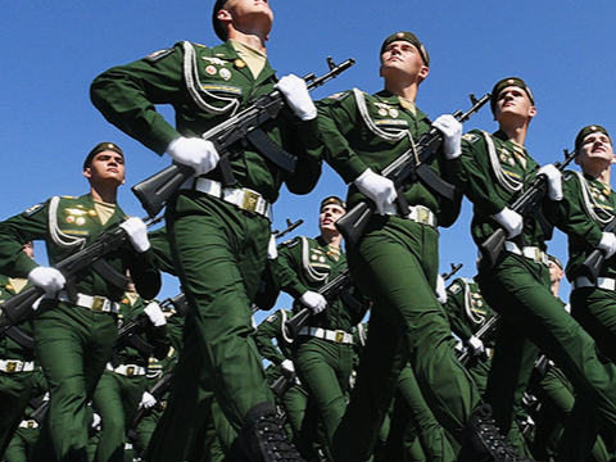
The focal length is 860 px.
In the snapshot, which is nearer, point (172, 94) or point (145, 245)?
point (172, 94)

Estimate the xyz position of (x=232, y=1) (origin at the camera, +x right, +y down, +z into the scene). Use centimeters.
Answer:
(-44, -135, 502)

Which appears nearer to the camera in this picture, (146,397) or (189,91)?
(189,91)

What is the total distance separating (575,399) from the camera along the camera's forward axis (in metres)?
7.05

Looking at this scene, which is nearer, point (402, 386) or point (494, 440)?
point (494, 440)

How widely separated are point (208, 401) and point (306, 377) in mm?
2350

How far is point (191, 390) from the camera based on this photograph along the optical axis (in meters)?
4.74

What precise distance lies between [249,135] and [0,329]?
4482 millimetres

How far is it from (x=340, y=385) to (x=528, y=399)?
198 inches

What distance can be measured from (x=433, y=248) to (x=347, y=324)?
3.03m

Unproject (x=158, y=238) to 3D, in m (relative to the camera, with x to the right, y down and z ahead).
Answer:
(-1.16, 0.05, 6.76)

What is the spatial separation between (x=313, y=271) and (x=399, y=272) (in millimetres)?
3100

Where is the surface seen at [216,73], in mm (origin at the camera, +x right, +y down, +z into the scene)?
(-484, -833, 4535)

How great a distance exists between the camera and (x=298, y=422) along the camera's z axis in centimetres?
817

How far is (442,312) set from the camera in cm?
437

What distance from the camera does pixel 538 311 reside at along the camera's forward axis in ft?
16.7

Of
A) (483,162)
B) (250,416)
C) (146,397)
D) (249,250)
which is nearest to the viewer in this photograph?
(250,416)

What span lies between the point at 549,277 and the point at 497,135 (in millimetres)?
1055

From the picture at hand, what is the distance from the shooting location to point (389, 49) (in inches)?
212

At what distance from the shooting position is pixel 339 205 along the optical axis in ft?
28.0

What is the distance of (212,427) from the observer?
6161mm

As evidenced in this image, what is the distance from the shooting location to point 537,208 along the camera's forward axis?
5765 mm

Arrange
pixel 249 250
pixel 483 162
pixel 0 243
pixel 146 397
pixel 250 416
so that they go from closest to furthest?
pixel 250 416
pixel 249 250
pixel 483 162
pixel 0 243
pixel 146 397
